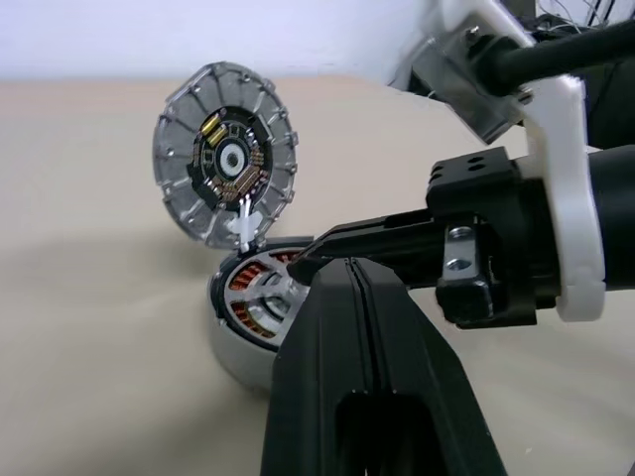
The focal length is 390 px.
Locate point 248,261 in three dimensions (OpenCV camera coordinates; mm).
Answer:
(-37, 11, 207)

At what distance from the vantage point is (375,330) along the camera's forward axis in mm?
67

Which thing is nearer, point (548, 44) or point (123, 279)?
point (548, 44)

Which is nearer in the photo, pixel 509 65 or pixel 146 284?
pixel 509 65

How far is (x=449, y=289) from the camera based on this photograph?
10.8 centimetres

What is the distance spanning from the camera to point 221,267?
201 mm

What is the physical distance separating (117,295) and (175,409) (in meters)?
0.087

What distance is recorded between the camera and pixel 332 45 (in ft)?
3.109

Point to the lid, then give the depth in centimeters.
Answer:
(226, 155), 20.0 centimeters

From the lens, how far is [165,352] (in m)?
0.184

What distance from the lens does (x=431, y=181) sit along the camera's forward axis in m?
0.146

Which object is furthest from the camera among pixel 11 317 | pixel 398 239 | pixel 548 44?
pixel 11 317

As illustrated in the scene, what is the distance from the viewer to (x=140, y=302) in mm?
211

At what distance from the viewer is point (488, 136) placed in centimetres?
11.7

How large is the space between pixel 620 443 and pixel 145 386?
0.668ft

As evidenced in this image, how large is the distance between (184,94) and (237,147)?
42mm

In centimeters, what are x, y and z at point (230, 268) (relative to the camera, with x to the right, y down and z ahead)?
(-4.5, 1.5, 20.1)

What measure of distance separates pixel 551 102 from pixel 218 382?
16.1cm
